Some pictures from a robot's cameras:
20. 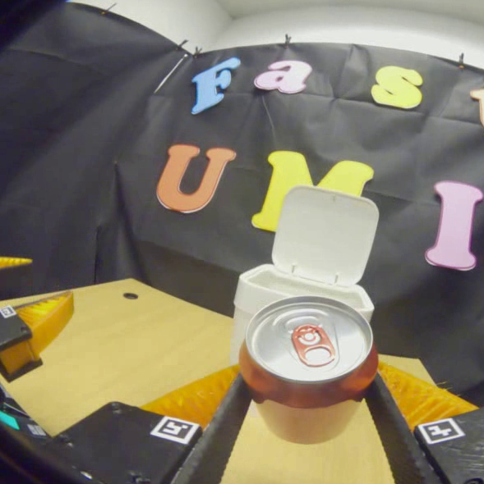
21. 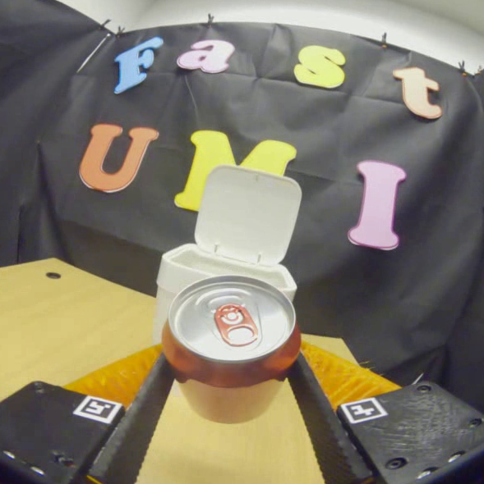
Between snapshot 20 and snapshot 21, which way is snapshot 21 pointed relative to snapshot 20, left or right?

Right.

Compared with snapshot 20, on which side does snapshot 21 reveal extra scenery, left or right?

Right.

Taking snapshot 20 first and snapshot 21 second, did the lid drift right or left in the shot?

Left.

